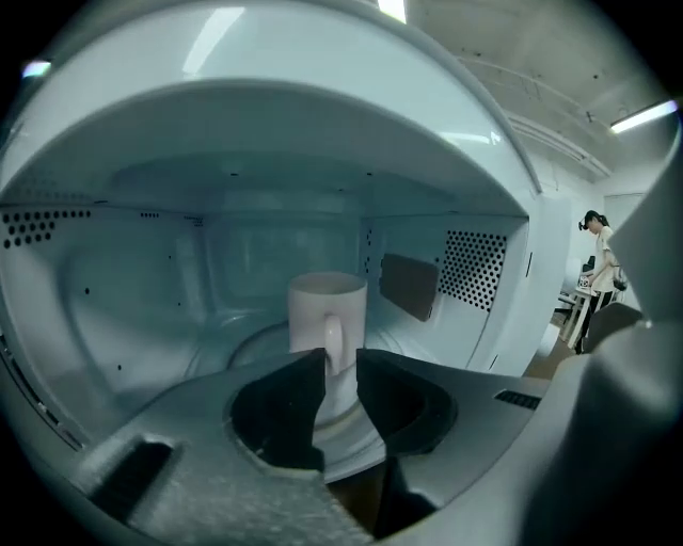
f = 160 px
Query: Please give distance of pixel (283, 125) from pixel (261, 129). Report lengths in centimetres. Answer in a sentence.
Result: Measured in 3D, the distance from pixel (283, 125) to pixel (261, 129) is 1.3 centimetres.
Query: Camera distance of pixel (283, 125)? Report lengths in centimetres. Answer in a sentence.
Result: The z-distance from the camera to pixel (283, 125) is 6.5 centimetres.
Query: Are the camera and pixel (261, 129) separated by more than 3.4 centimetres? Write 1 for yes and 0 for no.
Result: 1
